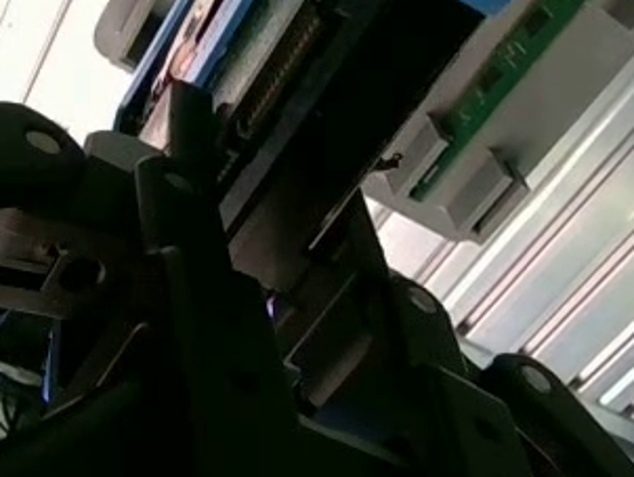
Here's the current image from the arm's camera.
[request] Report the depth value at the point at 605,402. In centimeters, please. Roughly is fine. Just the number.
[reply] 50
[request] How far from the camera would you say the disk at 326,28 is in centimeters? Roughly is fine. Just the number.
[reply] 13
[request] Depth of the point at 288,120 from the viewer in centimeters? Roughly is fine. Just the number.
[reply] 13
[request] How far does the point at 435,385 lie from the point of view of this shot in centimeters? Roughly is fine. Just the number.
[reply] 10
